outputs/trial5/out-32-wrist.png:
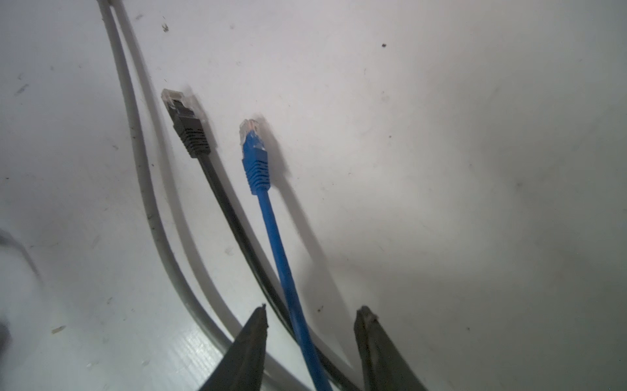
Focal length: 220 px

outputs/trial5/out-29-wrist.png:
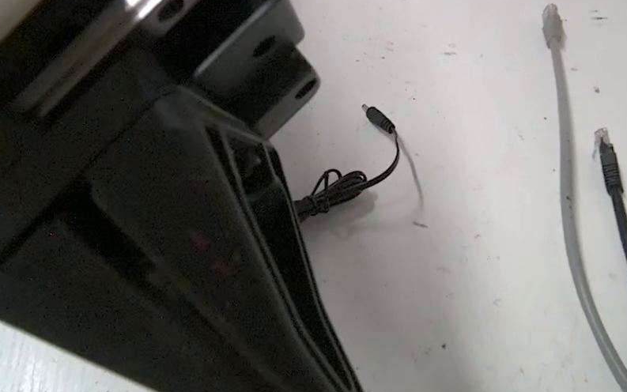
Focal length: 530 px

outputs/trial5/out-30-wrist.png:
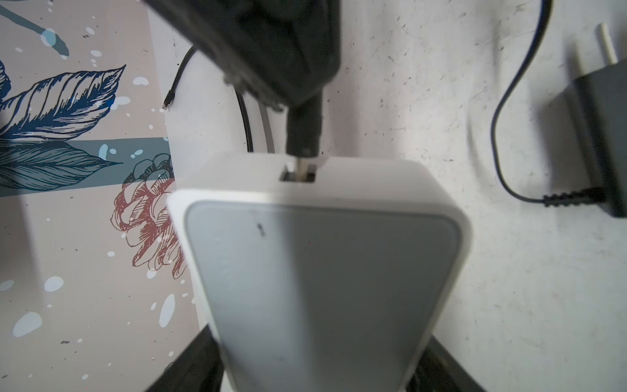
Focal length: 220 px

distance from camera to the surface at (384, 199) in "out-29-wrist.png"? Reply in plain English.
It's 12.0 inches away.
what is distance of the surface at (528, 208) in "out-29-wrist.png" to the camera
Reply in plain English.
Approximately 12.1 inches.
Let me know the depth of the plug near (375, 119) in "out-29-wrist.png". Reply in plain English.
13.3 inches from the camera.
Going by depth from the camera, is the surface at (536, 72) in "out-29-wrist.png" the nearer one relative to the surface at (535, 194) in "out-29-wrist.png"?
no
